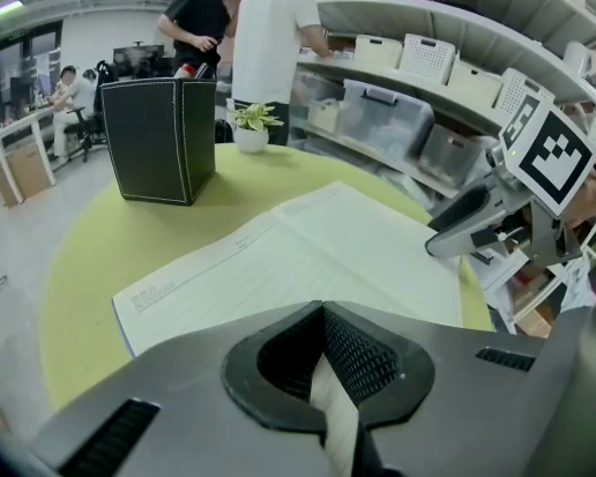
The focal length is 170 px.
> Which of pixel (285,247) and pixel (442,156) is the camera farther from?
pixel (442,156)
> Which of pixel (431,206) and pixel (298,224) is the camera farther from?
pixel (431,206)
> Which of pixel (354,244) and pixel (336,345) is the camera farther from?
pixel (354,244)
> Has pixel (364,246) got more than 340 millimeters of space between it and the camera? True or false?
False
